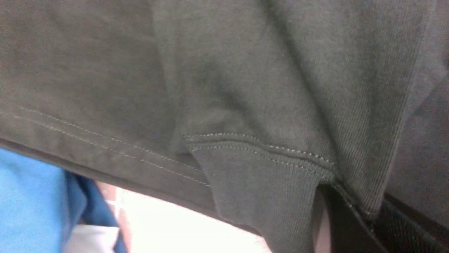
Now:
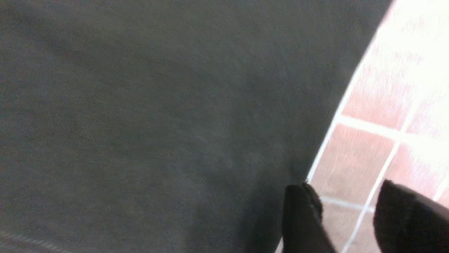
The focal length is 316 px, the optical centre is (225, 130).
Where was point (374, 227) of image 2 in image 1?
on the gripper
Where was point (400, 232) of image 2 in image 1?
on the gripper
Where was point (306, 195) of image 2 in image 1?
on the gripper
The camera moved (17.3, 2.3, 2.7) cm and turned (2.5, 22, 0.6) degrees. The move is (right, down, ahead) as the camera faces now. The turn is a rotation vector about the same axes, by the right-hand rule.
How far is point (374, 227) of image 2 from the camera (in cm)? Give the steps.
Match in image 1: it moves with the camera, so can't triangulate
Depth by eye: about 11.7 cm
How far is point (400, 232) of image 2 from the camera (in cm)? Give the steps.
Match in image 1: it moves with the camera, so can't triangulate
Depth by eye: about 10.1 cm
